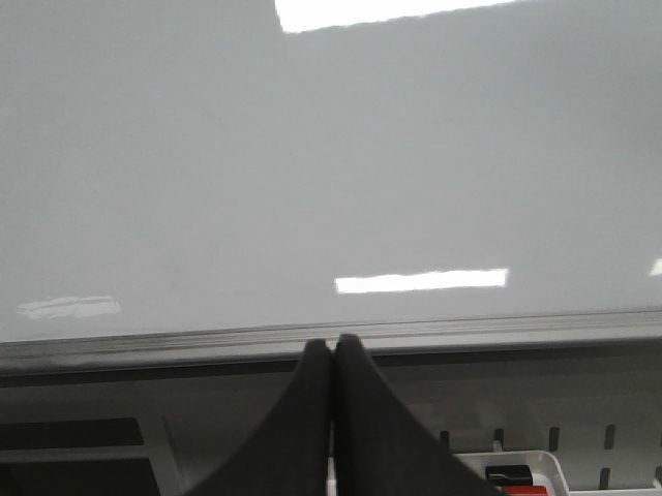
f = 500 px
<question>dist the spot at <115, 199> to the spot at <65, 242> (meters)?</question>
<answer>About 0.044 meters apart.</answer>
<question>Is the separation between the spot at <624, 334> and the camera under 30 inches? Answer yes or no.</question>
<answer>Yes.</answer>
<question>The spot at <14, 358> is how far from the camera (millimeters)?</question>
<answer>Roughly 335 millimeters from the viewpoint.</answer>
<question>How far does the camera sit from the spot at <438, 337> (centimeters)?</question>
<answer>Its depth is about 30.8 centimeters.</answer>
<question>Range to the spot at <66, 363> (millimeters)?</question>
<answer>Depth: 330 millimeters.</answer>
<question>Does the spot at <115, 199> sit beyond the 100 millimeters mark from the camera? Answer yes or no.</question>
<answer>Yes.</answer>
